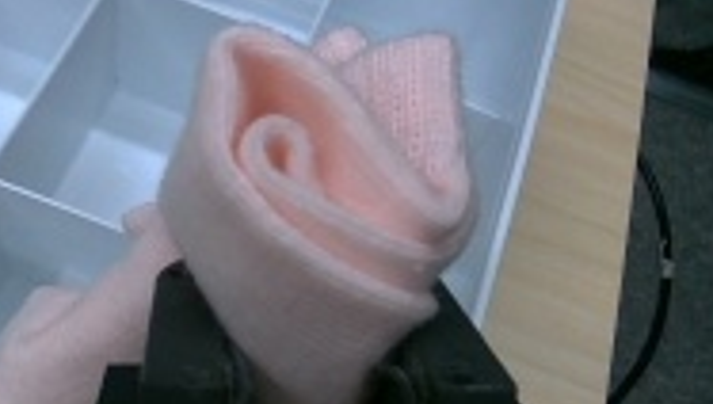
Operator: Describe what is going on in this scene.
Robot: Black gripper jaws are at the bottom of the view, with a rolled piece of soft pink knit fabric between them. Behind it is a pale plastic container with dividers, sitting on a light wood surface. A black cable and a dark floor can be seen on the right.
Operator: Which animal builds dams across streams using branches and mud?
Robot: A beaver
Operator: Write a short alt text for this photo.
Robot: Rolled pink knit fabric in a black gripper
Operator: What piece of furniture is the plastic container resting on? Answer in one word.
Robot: Table
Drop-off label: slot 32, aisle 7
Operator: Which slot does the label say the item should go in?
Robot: Slot 32
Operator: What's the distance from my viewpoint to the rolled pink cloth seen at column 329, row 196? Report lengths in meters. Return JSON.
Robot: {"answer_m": 0.085}
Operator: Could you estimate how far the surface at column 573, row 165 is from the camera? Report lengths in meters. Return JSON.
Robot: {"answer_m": 0.323}
